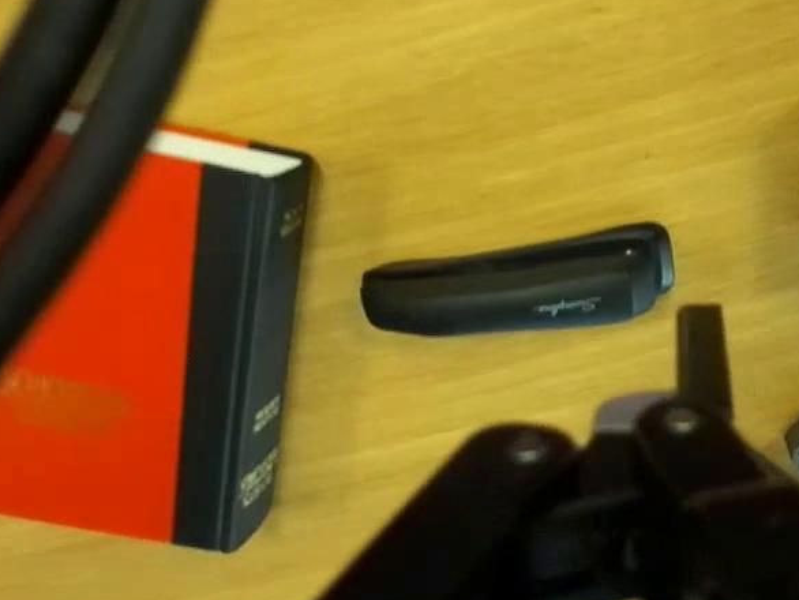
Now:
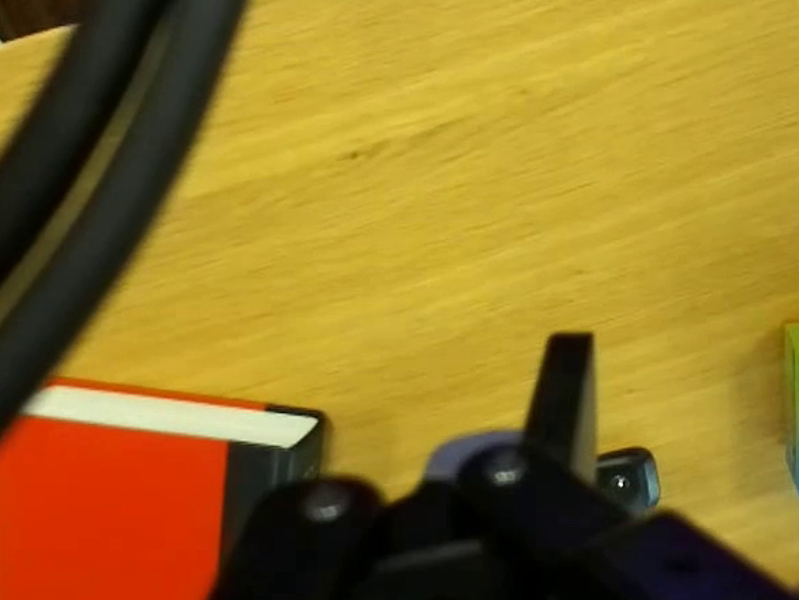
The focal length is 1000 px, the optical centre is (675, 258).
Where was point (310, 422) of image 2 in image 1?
[294, 162]
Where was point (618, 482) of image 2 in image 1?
[627, 254]
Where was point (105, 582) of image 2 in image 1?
[68, 315]
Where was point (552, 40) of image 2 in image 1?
out of view
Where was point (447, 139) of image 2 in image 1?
out of view
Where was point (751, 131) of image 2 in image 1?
out of view
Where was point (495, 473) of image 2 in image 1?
on the gripper
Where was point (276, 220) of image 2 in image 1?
out of view
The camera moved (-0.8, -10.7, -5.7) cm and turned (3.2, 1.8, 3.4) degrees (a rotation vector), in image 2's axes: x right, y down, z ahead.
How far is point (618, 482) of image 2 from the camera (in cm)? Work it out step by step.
Same point in image 1: (627, 254)
Lens distortion: small
Corrected for the turn = (627, 254) rotated by (-3.2, -1.8, -3.4) degrees = (597, 314)
Shift in y = 314 - 482 = -168 px
Pixels from centre = 314 - 258 = 56 px
Depth = (focal length * move down - pixels from centre * move ahead) / shift = (1000 * (-10.7) - 56 * (-5.7)) / (-168) = (-10700 - (-319.2)) / (-168) = -10380.8 / (-168) = 61.8 cm
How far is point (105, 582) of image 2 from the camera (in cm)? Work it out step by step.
Same point in image 1: (68, 315)
Lens distortion: small
Corrected for the turn = (68, 315) rotated by (-3.2, -1.8, -3.4) degrees = (27, 411)
Shift in y = 411 - 582 = -171 px
Pixels from centre = 411 - 258 = 153 px
Depth = (focal length * move down - pixels from centre * move ahead) / shift = (1000 * (-10.7) - 153 * (-5.7)) / (-171) = (-10700 - (-872.1)) / (-171) = -9827.9 / (-171) = 57.5 cm
